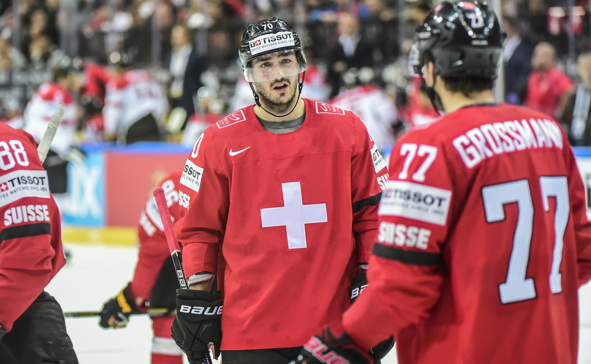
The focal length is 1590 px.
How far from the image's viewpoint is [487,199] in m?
3.49

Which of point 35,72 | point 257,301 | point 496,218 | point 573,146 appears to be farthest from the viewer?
point 35,72

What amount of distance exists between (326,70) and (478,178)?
55.5ft

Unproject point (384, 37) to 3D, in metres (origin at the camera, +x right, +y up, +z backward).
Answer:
(1.11, 1.81, -19.86)

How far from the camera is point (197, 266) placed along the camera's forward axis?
507cm

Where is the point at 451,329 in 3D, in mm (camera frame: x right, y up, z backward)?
(359, -340, -3668)

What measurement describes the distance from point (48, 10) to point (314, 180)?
21574 mm

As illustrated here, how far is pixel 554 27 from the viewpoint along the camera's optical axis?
675 inches

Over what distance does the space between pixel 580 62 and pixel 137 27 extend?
33.5ft

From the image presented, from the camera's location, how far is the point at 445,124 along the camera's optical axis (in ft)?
11.8

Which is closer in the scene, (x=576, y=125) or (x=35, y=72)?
(x=576, y=125)

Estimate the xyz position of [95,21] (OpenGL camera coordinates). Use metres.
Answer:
(-3.27, 2.63, -26.02)

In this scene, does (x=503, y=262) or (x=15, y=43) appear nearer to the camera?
(x=503, y=262)

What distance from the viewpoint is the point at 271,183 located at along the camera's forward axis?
5004 mm

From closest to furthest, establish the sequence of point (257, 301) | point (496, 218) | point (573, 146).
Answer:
point (496, 218) < point (257, 301) < point (573, 146)

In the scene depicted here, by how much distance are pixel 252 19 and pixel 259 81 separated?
16714 mm

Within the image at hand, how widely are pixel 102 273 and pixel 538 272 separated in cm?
1089

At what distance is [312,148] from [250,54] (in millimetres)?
456

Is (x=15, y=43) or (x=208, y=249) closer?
(x=208, y=249)

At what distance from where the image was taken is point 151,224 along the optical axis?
6.83 metres

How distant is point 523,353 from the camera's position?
3.60 meters

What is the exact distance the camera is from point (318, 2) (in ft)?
71.3

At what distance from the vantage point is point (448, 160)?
3.50m
